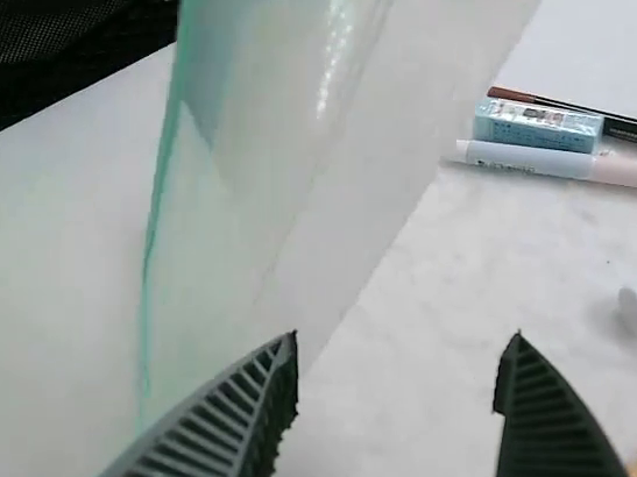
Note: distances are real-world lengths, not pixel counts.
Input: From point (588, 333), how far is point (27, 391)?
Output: Approximately 25.0 cm.
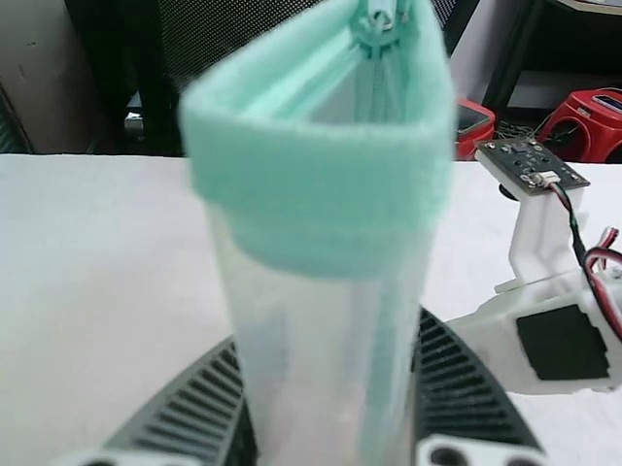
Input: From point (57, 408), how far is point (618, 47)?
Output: Approximately 181.8 cm.
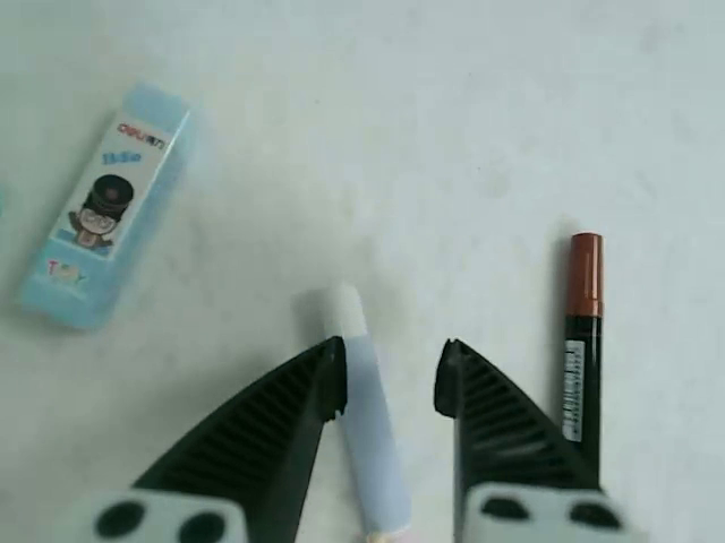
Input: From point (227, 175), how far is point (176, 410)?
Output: Approximately 6.4 cm.
